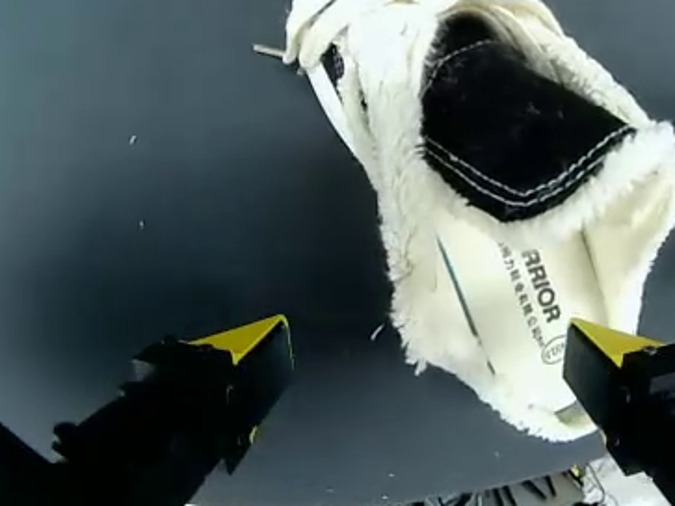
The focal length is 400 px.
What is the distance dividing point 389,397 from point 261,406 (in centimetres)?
11.5

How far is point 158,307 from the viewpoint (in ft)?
0.65

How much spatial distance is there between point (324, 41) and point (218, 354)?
4.29 inches

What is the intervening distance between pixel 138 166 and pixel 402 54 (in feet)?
0.52

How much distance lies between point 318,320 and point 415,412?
7.1 cm

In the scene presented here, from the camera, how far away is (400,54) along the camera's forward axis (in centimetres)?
9.8

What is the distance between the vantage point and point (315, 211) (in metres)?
0.19

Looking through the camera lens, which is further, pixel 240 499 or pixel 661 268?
pixel 240 499

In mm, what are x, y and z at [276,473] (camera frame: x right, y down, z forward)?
(-43, 132, 208)

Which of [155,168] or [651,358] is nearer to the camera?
[651,358]

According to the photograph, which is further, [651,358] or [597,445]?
[597,445]

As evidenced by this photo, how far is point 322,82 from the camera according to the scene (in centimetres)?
16.5

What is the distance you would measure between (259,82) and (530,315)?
0.540 feet

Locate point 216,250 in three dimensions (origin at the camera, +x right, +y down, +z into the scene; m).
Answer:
(-0.061, 0.000, 0.192)

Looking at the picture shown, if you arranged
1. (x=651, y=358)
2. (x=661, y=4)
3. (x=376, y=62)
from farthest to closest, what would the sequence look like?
1. (x=661, y=4)
2. (x=376, y=62)
3. (x=651, y=358)

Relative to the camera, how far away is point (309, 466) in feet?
0.68

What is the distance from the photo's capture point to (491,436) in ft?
0.64

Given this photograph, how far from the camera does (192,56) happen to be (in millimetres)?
182

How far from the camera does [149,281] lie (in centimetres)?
19.8

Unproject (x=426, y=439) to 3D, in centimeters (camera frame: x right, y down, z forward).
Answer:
(4.3, 10.6, 19.8)

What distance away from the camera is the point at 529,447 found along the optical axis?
196 millimetres

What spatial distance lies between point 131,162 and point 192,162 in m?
0.04

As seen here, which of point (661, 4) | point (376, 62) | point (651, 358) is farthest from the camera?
point (661, 4)
